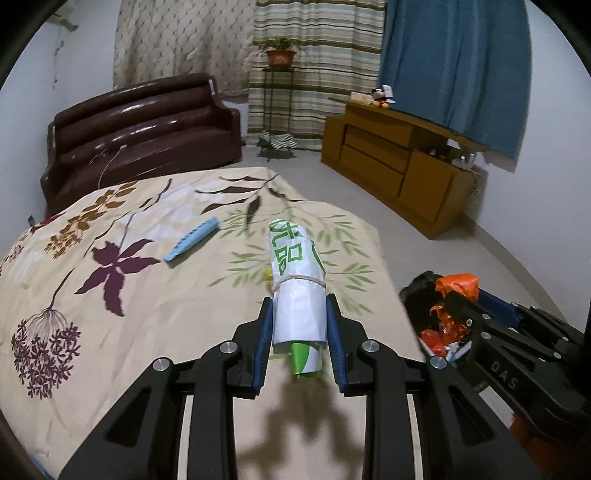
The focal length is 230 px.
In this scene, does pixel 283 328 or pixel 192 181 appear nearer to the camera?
pixel 283 328

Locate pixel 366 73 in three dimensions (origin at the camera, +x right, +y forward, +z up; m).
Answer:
(0.690, 1.732, 1.786)

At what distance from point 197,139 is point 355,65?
5.618ft

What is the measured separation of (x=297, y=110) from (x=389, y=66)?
1081 millimetres

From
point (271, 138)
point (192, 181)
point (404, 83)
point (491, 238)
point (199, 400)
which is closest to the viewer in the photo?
point (199, 400)

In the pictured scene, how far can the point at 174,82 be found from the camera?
158.0 centimetres

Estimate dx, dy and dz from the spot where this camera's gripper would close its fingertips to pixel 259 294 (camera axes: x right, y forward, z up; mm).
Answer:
(-38, 83, -10)

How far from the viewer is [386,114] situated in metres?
1.227

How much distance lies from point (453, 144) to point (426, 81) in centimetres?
59.2

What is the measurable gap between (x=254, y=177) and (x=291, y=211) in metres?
0.169

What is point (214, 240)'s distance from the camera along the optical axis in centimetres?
26.7

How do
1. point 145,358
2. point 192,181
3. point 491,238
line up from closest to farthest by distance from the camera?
point 145,358
point 192,181
point 491,238

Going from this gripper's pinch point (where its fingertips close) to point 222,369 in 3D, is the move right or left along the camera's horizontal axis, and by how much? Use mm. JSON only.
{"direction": "left", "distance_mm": 25}

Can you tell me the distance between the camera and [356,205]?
157.4 centimetres

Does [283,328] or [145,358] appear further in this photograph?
[145,358]

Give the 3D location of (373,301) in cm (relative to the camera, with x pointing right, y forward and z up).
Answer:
(7.3, 21.1, -5.3)

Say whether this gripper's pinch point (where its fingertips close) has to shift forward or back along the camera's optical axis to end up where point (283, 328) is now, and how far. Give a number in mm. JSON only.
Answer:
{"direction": "back", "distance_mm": 31}

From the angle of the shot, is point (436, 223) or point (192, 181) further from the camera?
point (436, 223)

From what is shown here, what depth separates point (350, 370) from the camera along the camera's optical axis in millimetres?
69

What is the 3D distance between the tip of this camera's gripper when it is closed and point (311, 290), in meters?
0.026

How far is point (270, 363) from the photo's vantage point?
0.533 feet

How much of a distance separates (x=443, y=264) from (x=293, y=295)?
1.365 meters

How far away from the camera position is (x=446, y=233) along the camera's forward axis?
1.406 metres

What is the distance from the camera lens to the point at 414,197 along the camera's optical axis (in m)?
1.331

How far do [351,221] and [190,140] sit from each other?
1847mm

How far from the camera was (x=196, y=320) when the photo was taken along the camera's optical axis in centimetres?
18.4

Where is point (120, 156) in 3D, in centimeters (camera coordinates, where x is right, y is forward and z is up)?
(-148.0, 133.0, 76.1)
